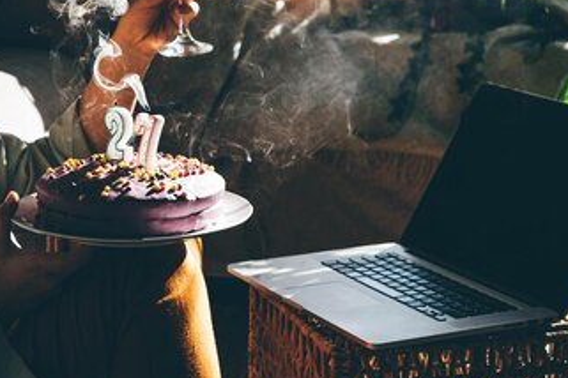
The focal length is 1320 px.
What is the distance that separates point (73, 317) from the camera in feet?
4.82

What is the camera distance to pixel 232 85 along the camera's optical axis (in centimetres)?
283

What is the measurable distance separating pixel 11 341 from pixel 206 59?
4.73 feet

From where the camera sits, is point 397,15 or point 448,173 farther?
point 397,15

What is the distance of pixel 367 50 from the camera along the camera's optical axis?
2852 mm

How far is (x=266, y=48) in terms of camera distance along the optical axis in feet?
9.41

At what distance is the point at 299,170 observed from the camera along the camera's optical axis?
2.83 meters

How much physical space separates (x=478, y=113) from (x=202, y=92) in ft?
3.61

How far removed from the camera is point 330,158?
2825 millimetres

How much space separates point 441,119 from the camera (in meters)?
2.80

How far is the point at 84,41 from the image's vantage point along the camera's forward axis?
2.97m

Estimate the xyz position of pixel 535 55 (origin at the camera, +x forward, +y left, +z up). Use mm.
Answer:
(2764, -515, 276)

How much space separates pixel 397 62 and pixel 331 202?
0.33 meters

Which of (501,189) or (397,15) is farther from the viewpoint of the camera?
(397,15)

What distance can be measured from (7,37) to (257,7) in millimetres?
587

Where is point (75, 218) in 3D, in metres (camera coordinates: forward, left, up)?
(1.52, 0.24, -0.03)

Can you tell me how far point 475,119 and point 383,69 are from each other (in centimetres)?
102

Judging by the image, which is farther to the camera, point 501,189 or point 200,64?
point 200,64

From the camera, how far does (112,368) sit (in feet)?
4.84

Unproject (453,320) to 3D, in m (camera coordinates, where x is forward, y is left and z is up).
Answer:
(1.59, -0.20, -0.16)

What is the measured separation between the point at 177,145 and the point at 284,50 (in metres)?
0.31
